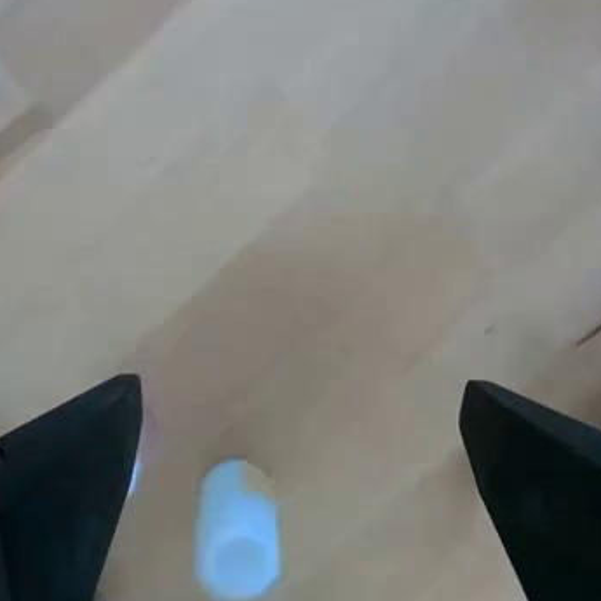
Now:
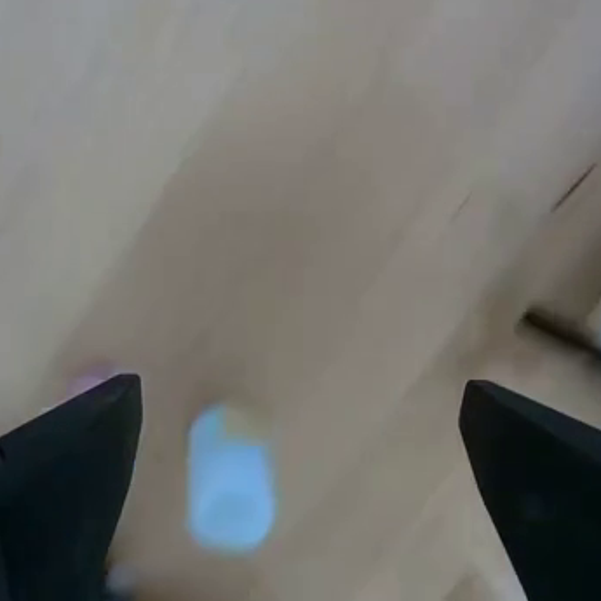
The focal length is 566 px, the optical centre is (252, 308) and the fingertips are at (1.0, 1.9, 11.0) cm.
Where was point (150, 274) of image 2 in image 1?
[203, 329]
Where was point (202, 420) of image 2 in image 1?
[221, 468]
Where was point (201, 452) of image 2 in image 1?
[216, 498]
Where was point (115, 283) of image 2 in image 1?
[170, 329]
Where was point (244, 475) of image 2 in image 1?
[258, 527]
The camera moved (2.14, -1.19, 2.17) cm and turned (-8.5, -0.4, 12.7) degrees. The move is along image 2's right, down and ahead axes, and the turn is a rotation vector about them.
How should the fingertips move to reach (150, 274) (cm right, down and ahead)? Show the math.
Match in image 1: (203, 329)
Lens distortion: small
Corrected for the turn = (203, 329) rotated by (8.5, 0.4, -12.7) degrees = (203, 255)
Shift in x = 203 - 150 = 53 px
Pixels from centre = 203 - 252 = -49 px
Depth = (focal length × move right - pixels from centre × move ahead) / shift = (566 × 2.14 - (-49) × 2.17) / 53 = (1211.24 - (-106.33)) / 53 = 1317.57 / 53 = 24.9 cm
Right of the camera = (x - centre x) × depth / focal length = (150 - 252) × 24.9 / 566 = -4.5 cm
Down from the camera = (y - centre y) × depth / focal length = (274 - 308) × 24.9 / 566 = -1.5 cm
Offset = (right, down, depth) - fingertips = (-4.5, -1.5, 24.9) - (1.0, 1.9, 11.0) = (-5.5, -3.4, 13.9) cm
If I closed now, would that point be between the fingertips? no
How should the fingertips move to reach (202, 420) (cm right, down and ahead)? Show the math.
Match in image 1: (221, 468)
Lens distortion: small
Corrected for the turn = (221, 468) rotated by (8.5, 0.4, -12.7) degrees = (252, 383)
Shift in x = 252 - 202 = 50 px
Pixels from centre = 252 - 252 = 0 px
Depth = (focal length × move right - pixels from centre × move ahead) / shift = (566 × 2.14 - 0 × 2.17) / 50 = (1211.24 - 0) / 50 = 1211.24 / 50 = 24.2 cm
Right of the camera = (x - centre x) × depth / focal length = (202 - 252) × 24.2 / 566 = -2.1 cm
Down from the camera = (y - centre y) × depth / focal length = (420 - 308) × 24.2 / 566 = 4.8 cm
Offset = (right, down, depth) - fingertips = (-2.1, 4.8, 24.2) - (1.0, 1.9, 11.0) = (-3.1, 2.9, 13.2) cm
If I closed now, would that point be between the fingertips? no
